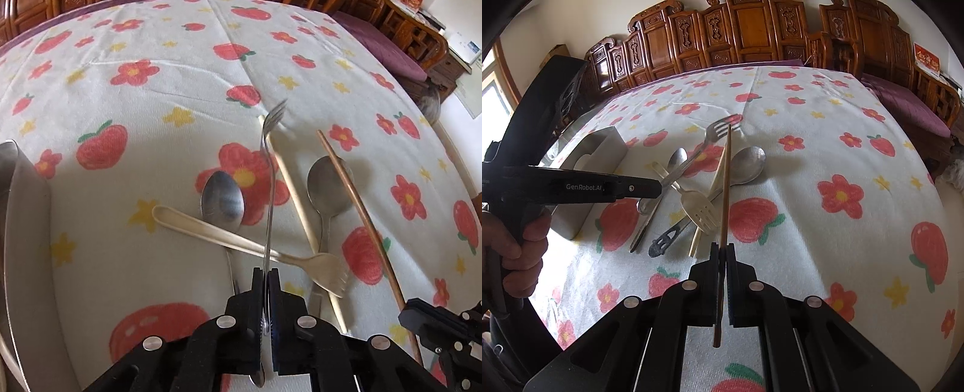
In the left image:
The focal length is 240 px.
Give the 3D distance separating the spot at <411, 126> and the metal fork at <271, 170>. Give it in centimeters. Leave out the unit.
26.6

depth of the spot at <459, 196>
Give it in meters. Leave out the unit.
0.240

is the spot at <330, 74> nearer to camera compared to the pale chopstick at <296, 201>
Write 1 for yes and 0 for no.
0

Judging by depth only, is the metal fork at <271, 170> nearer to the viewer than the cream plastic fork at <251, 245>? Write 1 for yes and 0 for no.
0

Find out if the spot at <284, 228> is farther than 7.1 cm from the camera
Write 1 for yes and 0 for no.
1

